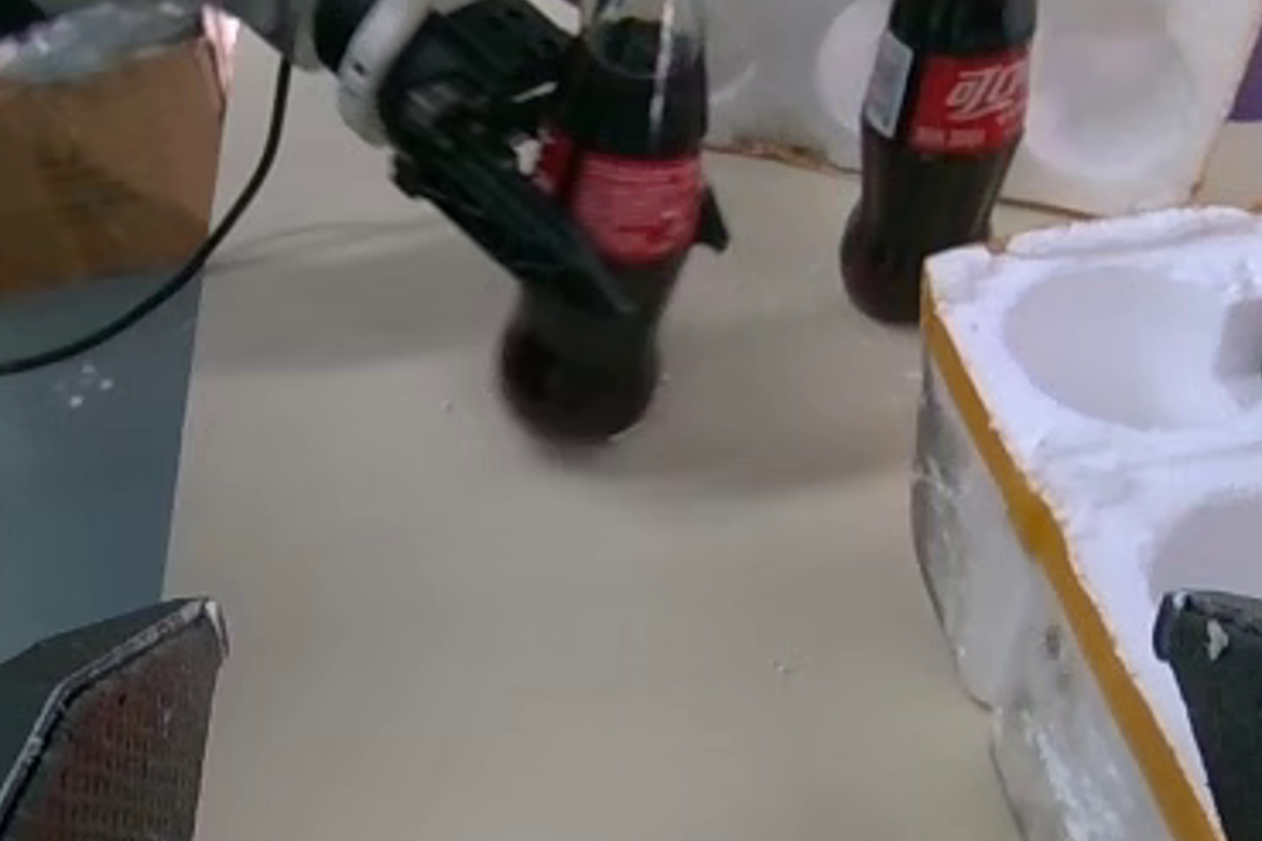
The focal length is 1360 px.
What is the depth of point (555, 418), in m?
0.471
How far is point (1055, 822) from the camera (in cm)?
33.1
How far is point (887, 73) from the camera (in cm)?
44.1
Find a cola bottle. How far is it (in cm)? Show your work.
Position in the image: (945, 94)
Endpoints: (884, 35), (1027, 70)
Apparent span = sqrt((1027 - 884)**2 + (70 - 35)**2) = 147 px
Physical span ~ 4.6 cm
Distance = focal length * physical span / apparent span = 1360 * 4.6 / 147 = 42.6 cm
